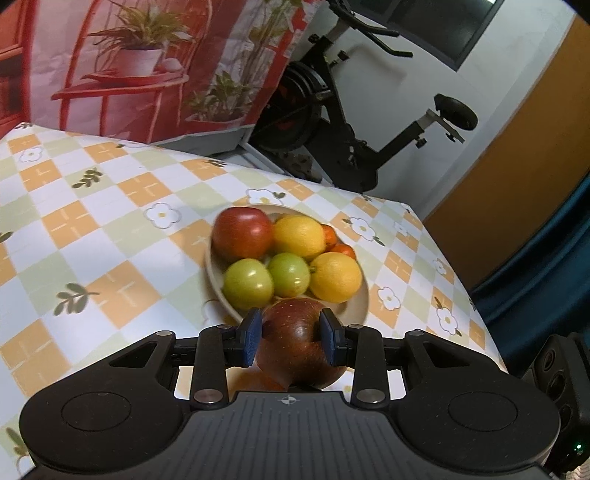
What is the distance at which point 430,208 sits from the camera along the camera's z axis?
1.38 meters

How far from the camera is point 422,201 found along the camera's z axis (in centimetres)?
139.3

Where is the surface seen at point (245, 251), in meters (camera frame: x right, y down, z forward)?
(-0.042, 0.002, 0.263)

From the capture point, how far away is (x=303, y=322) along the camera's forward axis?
149 millimetres

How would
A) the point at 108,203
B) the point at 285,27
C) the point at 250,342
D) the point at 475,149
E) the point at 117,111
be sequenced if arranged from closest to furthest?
1. the point at 250,342
2. the point at 108,203
3. the point at 117,111
4. the point at 285,27
5. the point at 475,149

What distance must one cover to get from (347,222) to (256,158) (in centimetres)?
104.9

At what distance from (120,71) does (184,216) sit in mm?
585

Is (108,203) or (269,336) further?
(108,203)

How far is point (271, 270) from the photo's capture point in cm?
27.0

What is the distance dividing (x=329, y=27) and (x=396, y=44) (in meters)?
0.37

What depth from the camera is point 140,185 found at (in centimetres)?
31.4

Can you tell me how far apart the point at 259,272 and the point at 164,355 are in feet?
0.55

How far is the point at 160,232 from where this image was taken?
0.28 m

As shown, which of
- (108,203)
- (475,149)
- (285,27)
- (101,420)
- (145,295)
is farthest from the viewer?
(475,149)

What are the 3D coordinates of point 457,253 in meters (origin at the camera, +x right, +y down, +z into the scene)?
(0.597, 0.014, 0.849)

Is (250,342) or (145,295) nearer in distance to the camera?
(250,342)

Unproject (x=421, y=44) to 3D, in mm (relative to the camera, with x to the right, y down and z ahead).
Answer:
(712, -1104, 1045)

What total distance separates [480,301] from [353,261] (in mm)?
876

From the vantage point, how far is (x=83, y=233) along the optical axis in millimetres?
234

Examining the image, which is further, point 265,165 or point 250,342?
point 265,165

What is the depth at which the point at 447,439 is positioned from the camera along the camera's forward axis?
4.0 centimetres

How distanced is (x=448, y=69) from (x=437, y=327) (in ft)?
4.31

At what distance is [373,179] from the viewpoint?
1.23 m
